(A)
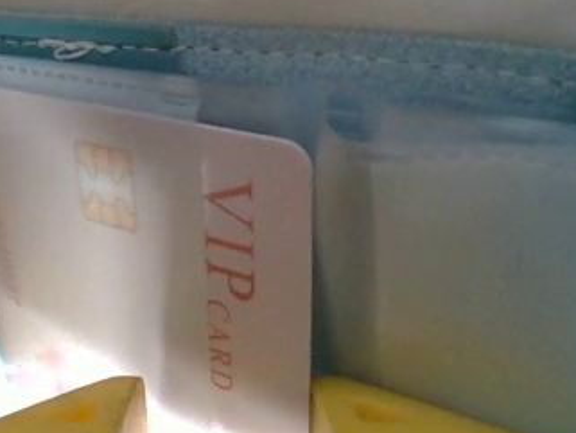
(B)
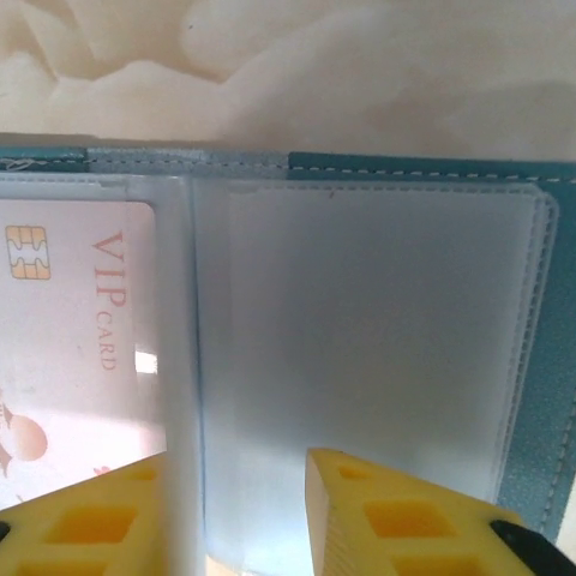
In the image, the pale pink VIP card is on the left.
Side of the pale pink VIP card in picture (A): left.
